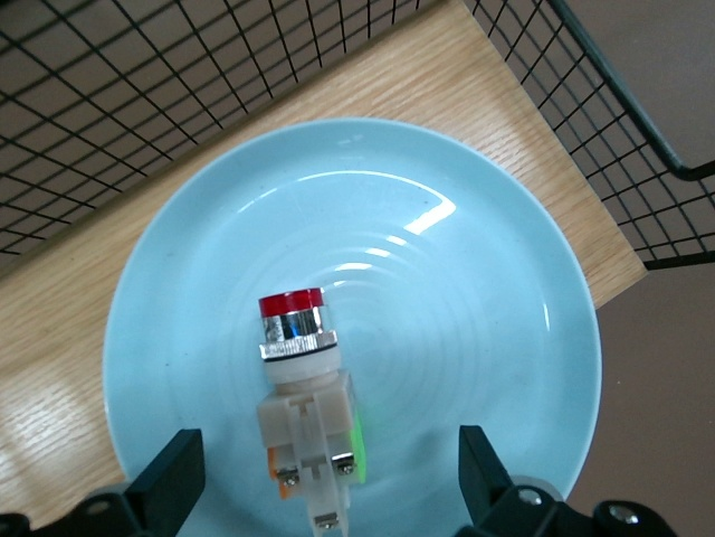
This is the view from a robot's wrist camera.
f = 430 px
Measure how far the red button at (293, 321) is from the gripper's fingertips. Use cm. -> 4.8 centimeters
